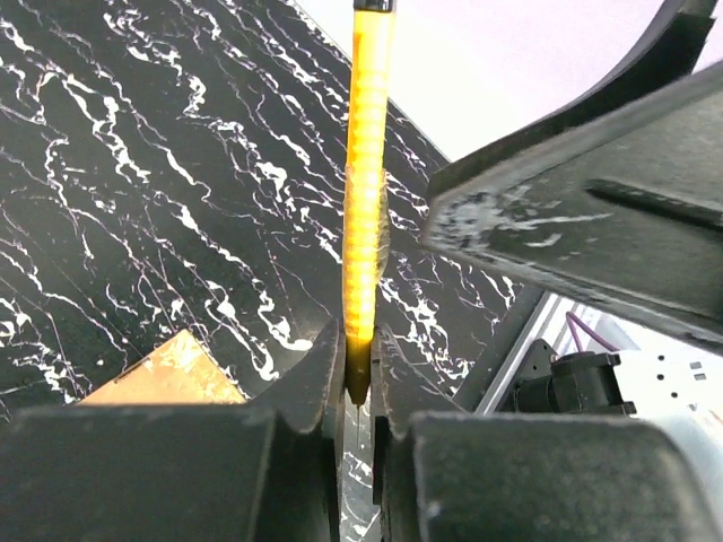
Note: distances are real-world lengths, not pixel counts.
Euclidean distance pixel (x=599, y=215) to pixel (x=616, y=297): 2 centimeters
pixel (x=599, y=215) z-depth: 9 centimeters
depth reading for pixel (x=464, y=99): 70 centimeters
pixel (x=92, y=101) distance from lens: 48 centimeters
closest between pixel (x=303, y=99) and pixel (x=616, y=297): pixel (x=616, y=297)
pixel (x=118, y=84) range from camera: 51 centimeters
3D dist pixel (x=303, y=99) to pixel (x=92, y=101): 26 centimeters
